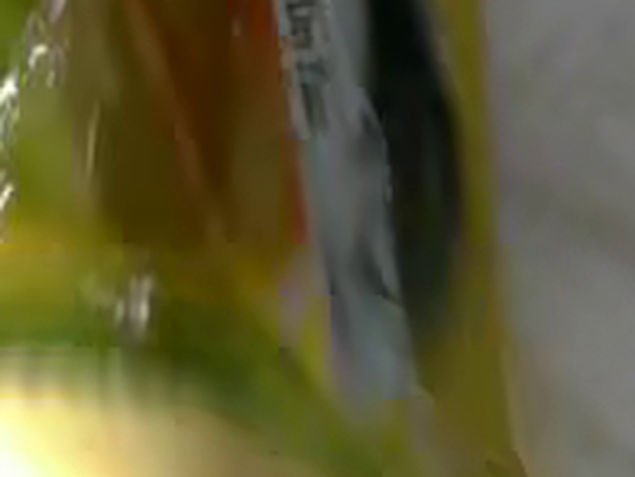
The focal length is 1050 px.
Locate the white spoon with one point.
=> No white spoon in this image
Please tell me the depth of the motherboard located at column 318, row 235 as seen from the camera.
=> No motherboard visible
